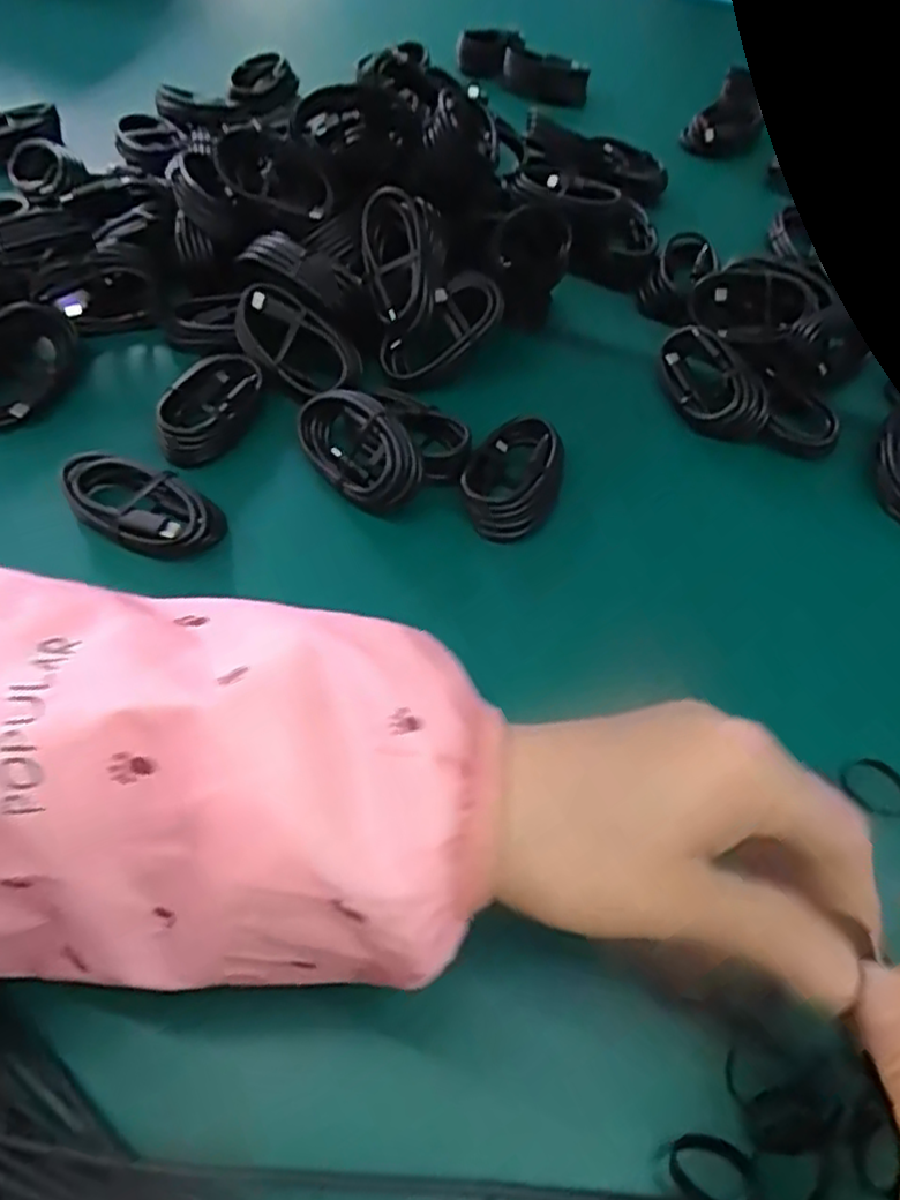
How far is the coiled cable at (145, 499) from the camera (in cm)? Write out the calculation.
Edge pixels: (61, 482), (225, 536)
True size ≈ 8.1 cm
Apparent size = √((225 − 61)² + (536 − 482)²) = 173 px
Focal length ≈ 790 px
Distance from the camera = focal length × true size ÷ apparent size = 790 × 8.1 ÷ 173 = 37.0 cm
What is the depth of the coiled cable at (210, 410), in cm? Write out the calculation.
Edge pixels: (165, 457), (258, 366)
True size ≈ 6.8 cm
Apparent size = √((258 − 165)² + (457 − 366)²) = 130 px
Distance from the camera = focal length × true size ÷ apparent size = 790 × 6.8 ÷ 130 = 41.3 cm
